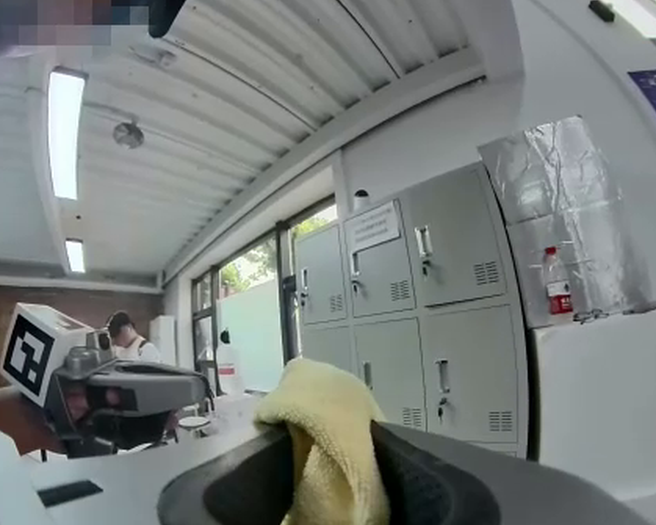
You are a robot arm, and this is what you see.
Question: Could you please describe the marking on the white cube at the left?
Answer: It has a black square marker with a blocky white pattern inside.

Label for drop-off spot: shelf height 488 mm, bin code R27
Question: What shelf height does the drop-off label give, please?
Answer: 488 mm

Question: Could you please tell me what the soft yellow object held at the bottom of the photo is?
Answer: A cloth

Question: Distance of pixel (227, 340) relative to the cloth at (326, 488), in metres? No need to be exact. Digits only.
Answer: 3.5

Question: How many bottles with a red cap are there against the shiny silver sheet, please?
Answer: One

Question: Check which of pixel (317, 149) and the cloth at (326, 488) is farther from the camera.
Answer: pixel (317, 149)

